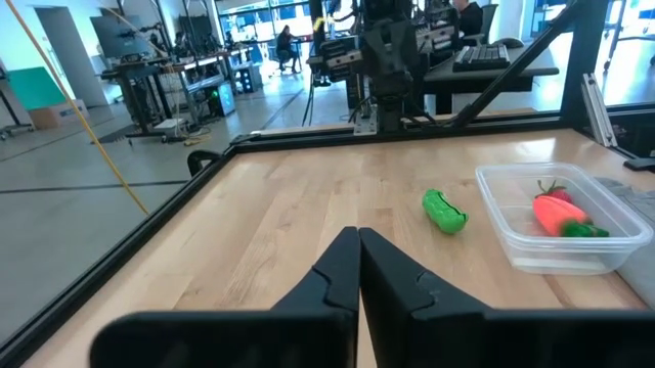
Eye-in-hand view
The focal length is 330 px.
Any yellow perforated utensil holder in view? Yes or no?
No.
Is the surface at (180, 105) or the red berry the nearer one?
The red berry.
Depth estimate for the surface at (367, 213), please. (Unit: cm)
47.1 centimeters.
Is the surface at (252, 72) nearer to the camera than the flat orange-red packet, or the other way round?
No flat orange-red packet in view, so I can't say.
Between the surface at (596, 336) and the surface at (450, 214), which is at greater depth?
The surface at (450, 214).
